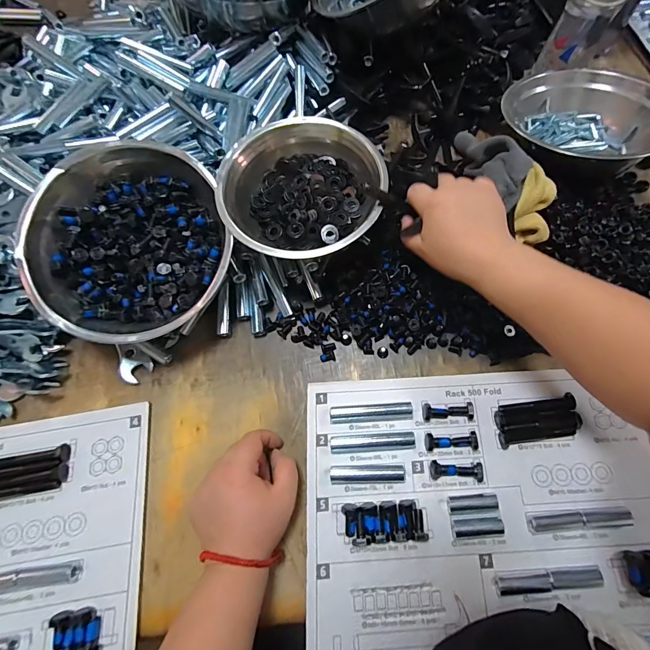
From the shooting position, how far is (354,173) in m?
0.45

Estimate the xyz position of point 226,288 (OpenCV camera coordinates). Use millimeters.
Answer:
(-117, -48, 475)

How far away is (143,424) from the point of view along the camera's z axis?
450mm

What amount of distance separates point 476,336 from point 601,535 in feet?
0.72

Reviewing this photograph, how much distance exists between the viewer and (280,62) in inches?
19.67

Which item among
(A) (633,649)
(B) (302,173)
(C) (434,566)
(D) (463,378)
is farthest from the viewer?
(B) (302,173)

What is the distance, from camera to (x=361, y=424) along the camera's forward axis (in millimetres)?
420

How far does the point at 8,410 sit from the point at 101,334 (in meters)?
0.16

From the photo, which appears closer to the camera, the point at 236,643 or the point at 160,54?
the point at 236,643

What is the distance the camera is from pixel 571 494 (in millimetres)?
375

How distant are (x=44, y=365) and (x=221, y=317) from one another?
20.8cm

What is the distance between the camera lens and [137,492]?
0.43 metres

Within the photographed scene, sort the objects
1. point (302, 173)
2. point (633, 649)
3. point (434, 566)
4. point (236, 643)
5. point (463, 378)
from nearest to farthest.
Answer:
1. point (633, 649)
2. point (236, 643)
3. point (434, 566)
4. point (463, 378)
5. point (302, 173)

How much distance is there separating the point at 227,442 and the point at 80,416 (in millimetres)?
170

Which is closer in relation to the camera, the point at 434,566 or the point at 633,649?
the point at 633,649

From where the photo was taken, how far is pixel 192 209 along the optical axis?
453mm

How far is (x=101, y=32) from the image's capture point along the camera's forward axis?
1.738ft

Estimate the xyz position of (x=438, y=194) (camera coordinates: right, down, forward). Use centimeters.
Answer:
(11.1, -12.7, 34.1)

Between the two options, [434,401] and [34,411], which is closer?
[434,401]

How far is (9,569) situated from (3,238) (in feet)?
1.12

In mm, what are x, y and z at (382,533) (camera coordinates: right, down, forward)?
(59, 198, 381)

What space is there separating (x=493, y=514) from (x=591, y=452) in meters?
0.13

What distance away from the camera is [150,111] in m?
0.49
